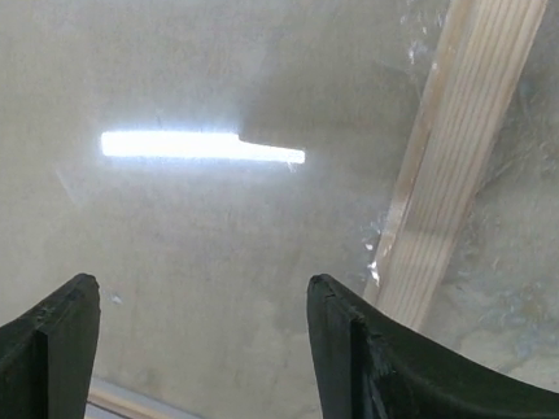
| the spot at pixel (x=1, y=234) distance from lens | 0.243 m |
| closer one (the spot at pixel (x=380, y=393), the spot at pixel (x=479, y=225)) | the spot at pixel (x=380, y=393) |
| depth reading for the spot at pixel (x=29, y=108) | 0.208 m |
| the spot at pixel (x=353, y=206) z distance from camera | 0.191 m |
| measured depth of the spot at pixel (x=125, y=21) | 0.183 m |
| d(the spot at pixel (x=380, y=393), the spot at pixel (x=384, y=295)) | 0.114 m |
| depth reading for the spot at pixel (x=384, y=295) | 0.202 m |
